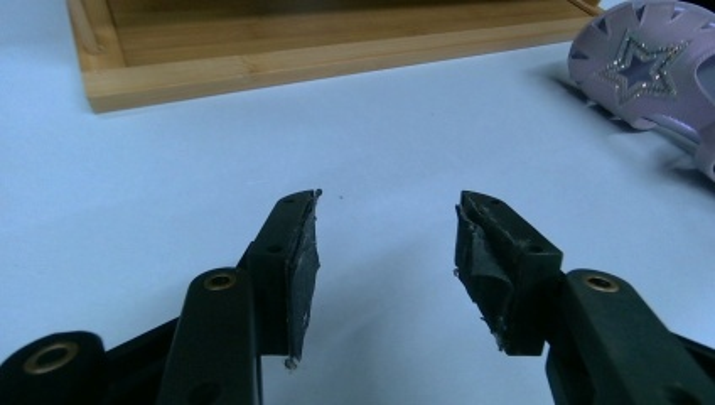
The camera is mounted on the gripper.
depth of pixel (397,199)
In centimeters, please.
18.0 cm
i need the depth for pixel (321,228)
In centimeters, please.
16.1 cm
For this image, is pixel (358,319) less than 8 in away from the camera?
yep
